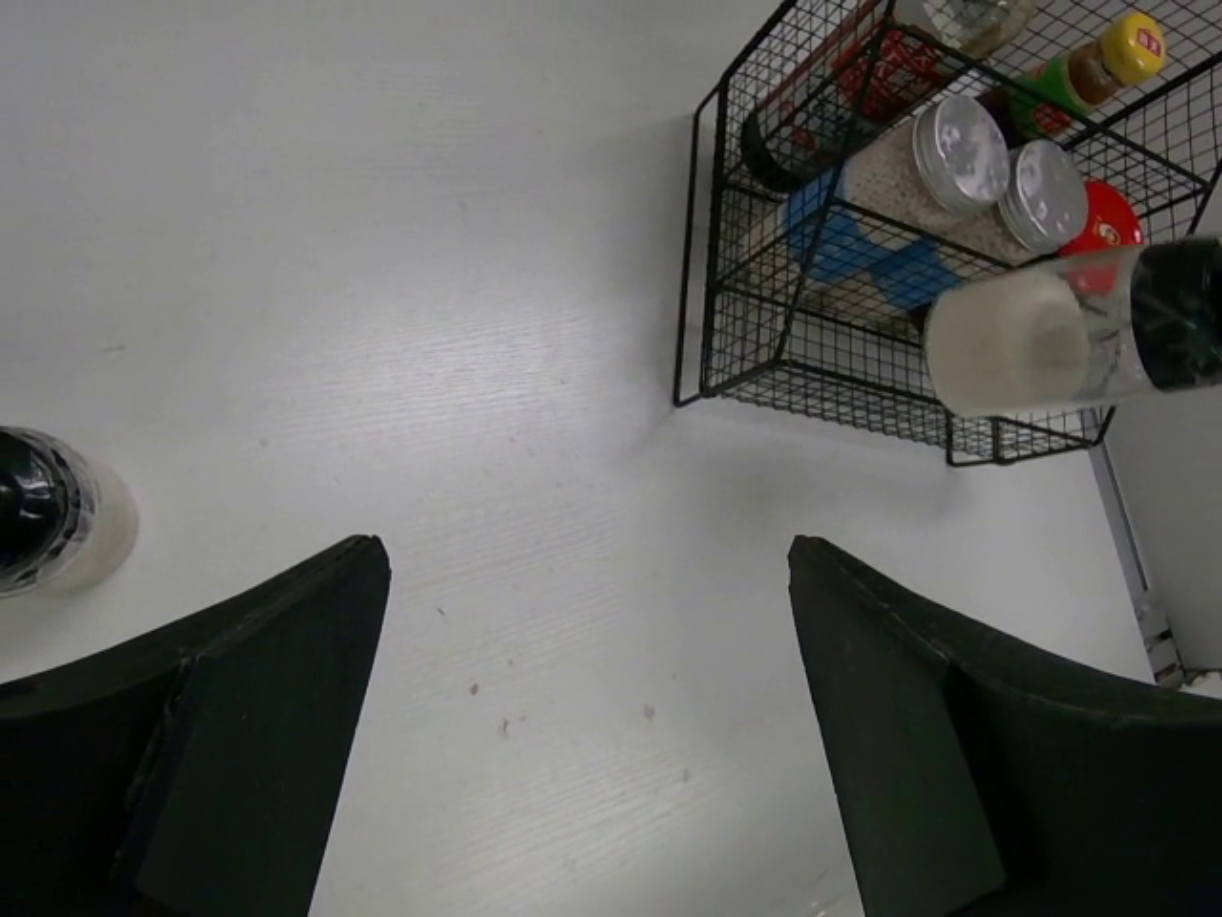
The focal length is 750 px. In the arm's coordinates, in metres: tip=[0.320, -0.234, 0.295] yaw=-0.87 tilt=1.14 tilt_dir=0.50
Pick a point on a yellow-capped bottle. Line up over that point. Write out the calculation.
Yellow-capped bottle: at (1127, 56)
Spot straight below the gripper: (398, 601)
Gap right in the image ≈ 0.307 m
Gap up in the image ≈ 0.259 m
Image right, in the arm's axes = (cos(yaw), sin(yaw)) = (cos(-0.87), sin(-0.87)) = (0.645, -0.764)
Image up, in the arm's axes = (-sin(yaw), cos(yaw)) = (0.764, 0.645)
Move = gap right × image right + gap up × image up = 0.307 × (0.645, -0.764) + 0.259 × (0.764, 0.645) = (0.396, -0.067) m
Goal = tip + move = (0.320, -0.234) + (0.396, -0.067) = (0.716, -0.301) m
Distance to move = √(0.396² + (-0.067)²) = 0.402 m
Lined up before moving (within 0.02 m)? 0.402 ≥ 0.02, so no
